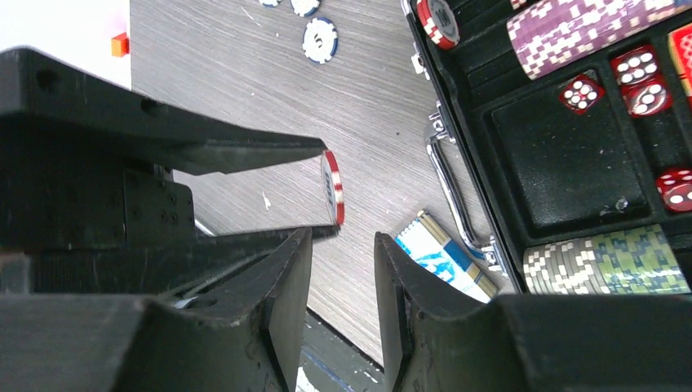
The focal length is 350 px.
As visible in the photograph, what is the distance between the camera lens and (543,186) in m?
0.248

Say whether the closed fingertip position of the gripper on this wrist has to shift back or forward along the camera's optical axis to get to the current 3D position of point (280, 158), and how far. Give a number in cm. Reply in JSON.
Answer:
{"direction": "forward", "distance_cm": 2.7}

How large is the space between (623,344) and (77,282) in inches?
5.16

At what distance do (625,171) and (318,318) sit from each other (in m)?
0.344

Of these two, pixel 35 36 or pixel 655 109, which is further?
pixel 35 36

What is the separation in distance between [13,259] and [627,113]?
11.30 inches

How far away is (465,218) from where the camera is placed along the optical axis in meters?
0.287

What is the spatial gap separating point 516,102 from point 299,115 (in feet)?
0.684

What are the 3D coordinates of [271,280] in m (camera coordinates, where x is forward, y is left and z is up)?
(0.089, 0.019, -0.021)

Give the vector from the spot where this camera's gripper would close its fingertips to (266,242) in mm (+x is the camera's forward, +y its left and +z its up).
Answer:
(3, 32, -3)

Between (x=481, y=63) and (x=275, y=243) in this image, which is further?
(x=481, y=63)

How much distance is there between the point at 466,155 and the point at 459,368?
217mm

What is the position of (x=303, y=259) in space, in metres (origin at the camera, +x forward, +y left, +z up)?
(0.120, 0.015, -0.021)

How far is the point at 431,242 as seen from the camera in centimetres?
29.3

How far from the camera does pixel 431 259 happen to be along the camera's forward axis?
297mm

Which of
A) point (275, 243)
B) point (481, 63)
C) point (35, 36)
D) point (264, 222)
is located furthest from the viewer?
point (35, 36)

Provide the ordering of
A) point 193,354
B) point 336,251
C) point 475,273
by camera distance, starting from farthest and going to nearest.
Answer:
point 336,251 > point 475,273 > point 193,354

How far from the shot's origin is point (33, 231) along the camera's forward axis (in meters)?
0.108

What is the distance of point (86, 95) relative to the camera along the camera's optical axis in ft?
0.390

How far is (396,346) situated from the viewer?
0.250 feet

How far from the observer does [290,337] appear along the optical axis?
0.096 metres

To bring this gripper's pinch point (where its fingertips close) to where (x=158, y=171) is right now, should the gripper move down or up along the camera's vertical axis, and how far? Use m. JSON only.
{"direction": "up", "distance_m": 0.030}

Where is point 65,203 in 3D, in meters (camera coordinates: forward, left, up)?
(0.121, 0.098, -0.002)

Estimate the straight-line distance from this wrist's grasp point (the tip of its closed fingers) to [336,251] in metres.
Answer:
0.242

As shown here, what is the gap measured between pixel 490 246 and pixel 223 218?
367 mm

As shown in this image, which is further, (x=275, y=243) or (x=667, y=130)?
(x=667, y=130)

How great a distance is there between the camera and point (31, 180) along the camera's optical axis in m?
0.111
